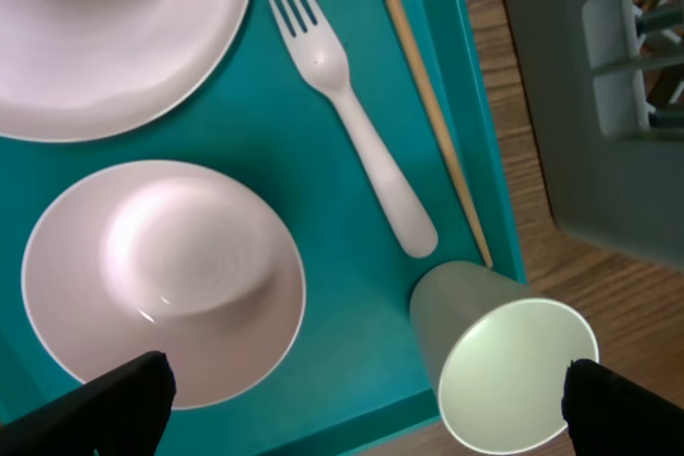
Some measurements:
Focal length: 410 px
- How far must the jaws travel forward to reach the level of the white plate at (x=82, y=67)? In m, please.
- 0.136 m.
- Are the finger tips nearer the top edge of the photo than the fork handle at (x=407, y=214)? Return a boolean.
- False.
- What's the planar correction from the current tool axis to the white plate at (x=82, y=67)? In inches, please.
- Left: 5.4 in, up: 2.2 in.
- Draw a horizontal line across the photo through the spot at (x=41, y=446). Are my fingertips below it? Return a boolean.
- False.
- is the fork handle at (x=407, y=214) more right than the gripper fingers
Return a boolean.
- True
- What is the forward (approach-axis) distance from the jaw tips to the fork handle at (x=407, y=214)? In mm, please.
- 142 mm.
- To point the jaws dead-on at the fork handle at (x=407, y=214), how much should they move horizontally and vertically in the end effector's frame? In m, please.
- Right: 0.021 m, down: 0.023 m.
